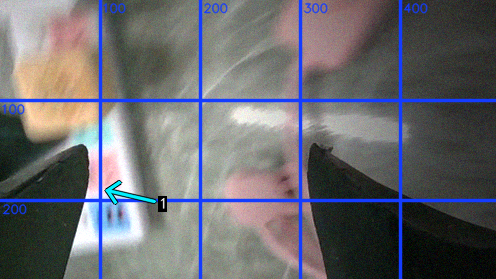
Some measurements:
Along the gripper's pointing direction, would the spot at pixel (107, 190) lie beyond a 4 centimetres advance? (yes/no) yes
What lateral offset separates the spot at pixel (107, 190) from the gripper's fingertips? Looks like 8.6 centimetres to the left.
